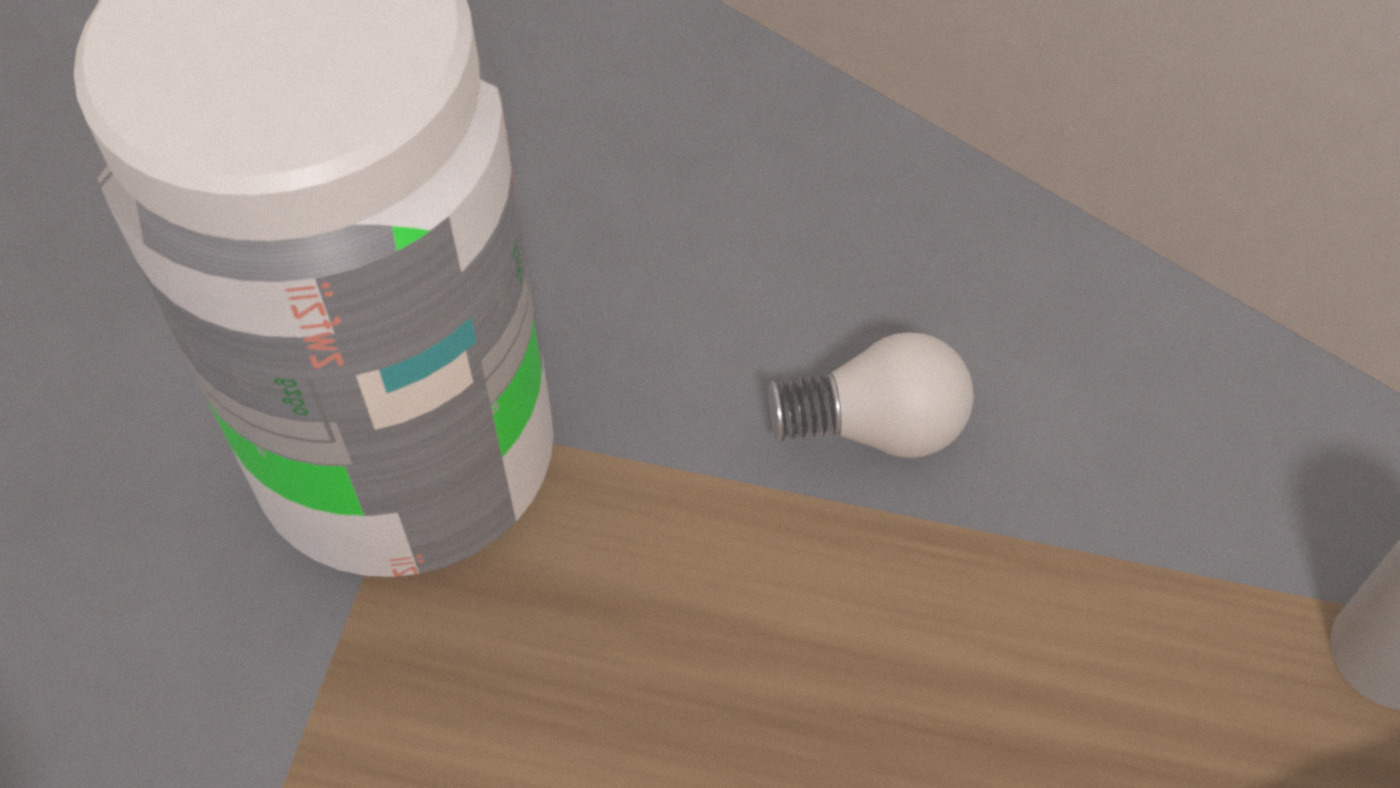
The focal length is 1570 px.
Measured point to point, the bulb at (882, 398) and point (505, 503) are 8.4cm apart.
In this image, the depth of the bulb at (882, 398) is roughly 33.8cm.
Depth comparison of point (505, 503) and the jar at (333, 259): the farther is point (505, 503).
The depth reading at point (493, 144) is 26.1cm.
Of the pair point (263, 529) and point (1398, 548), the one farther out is point (263, 529).
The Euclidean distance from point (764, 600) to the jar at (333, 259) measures 13.3cm.
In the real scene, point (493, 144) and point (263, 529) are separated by 12.9cm, point to point.
